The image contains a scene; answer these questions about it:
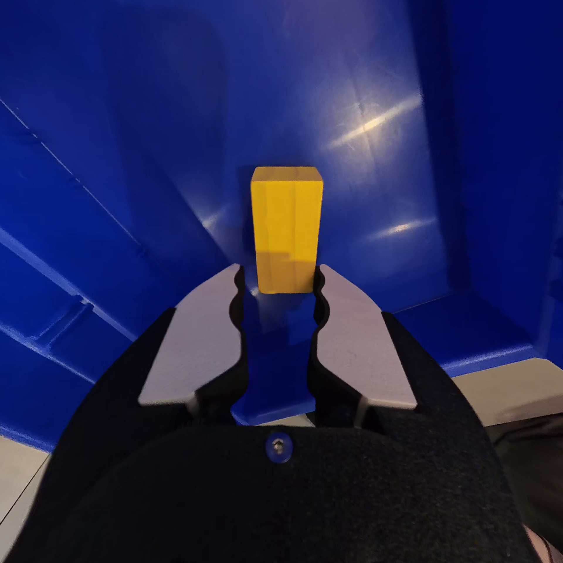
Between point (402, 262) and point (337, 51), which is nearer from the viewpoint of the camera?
point (337, 51)

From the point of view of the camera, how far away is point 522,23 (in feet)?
0.237

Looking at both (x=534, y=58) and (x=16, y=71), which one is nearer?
(x=534, y=58)

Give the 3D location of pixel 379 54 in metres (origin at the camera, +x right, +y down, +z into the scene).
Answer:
(0.042, -0.096, 0.100)

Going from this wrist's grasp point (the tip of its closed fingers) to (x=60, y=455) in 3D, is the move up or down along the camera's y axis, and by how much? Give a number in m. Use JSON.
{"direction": "down", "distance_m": 0.045}

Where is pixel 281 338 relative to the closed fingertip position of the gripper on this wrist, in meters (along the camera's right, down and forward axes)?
(0.001, 0.057, 0.057)

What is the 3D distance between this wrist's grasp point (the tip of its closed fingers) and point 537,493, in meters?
0.476

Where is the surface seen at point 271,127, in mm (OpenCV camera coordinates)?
(-5, -75, 115)

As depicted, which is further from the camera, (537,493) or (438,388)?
(537,493)

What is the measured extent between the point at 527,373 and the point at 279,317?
248 millimetres

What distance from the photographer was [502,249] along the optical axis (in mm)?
123

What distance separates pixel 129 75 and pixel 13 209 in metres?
0.076

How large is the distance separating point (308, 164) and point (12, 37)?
13.3cm

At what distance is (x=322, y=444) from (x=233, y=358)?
34 mm

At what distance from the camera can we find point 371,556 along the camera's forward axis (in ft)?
0.121

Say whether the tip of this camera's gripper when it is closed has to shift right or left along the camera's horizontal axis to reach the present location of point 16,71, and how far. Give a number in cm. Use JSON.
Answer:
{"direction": "left", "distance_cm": 11.4}

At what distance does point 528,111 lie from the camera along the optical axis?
8.2 cm

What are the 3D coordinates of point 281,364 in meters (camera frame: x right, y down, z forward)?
(0.000, 0.070, 0.199)

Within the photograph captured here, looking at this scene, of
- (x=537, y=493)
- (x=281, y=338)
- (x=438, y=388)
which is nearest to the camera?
(x=438, y=388)

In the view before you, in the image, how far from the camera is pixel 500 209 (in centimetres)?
11.2

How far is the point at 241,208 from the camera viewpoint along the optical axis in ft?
0.449

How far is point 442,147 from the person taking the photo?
119mm

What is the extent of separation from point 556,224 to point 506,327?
76mm

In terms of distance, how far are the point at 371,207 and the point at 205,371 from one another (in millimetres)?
122

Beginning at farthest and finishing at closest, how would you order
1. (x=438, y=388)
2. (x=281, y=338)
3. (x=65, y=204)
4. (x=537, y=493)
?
(x=537, y=493), (x=281, y=338), (x=65, y=204), (x=438, y=388)

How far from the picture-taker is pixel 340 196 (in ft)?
0.438

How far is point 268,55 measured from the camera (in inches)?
3.93
